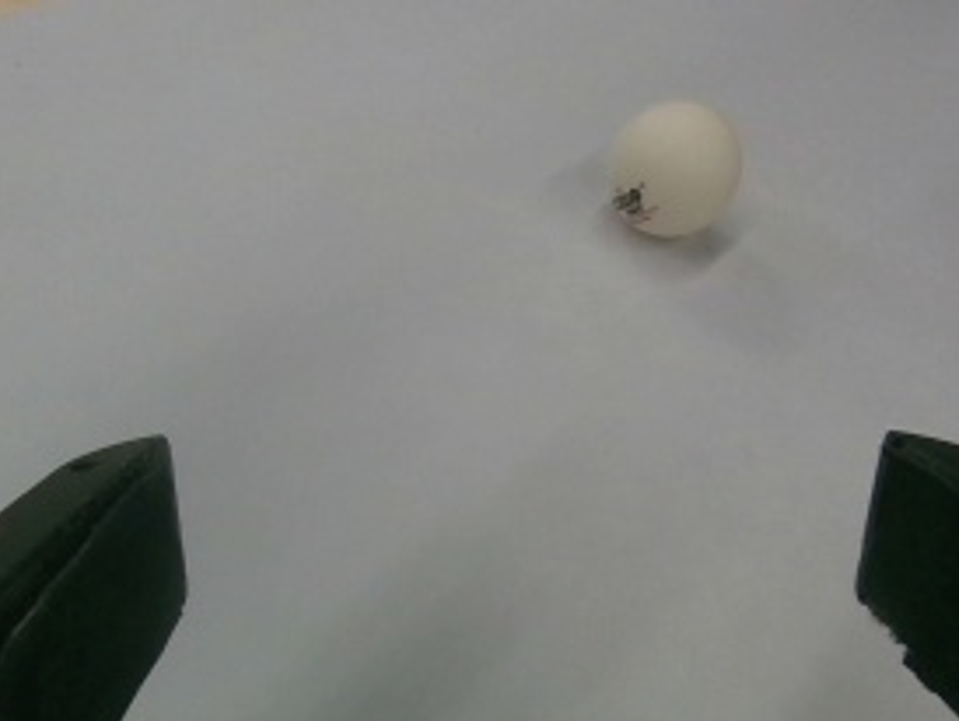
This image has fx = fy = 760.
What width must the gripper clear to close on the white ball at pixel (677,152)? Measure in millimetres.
37 millimetres
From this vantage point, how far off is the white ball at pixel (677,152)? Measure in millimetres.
215 millimetres
